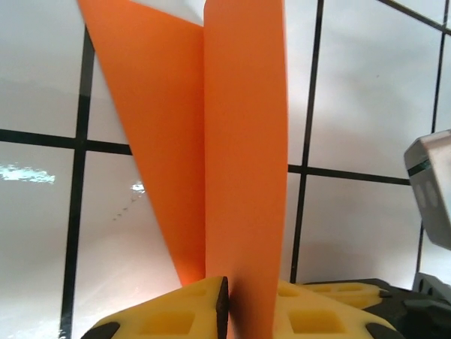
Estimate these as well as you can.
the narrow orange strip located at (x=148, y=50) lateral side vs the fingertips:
left
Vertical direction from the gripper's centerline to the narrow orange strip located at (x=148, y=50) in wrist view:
up
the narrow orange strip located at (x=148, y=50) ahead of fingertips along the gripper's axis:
5.6 cm
